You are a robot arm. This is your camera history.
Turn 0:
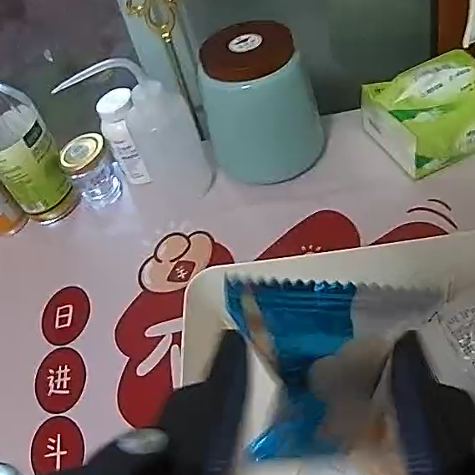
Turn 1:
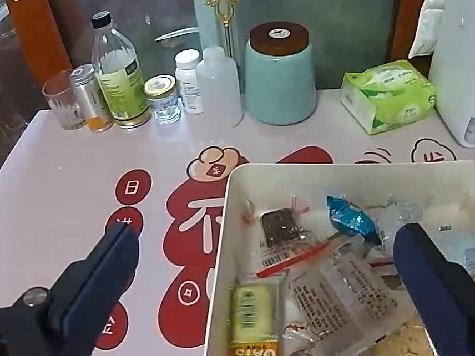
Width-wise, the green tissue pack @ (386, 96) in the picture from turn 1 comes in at ten centimetres.
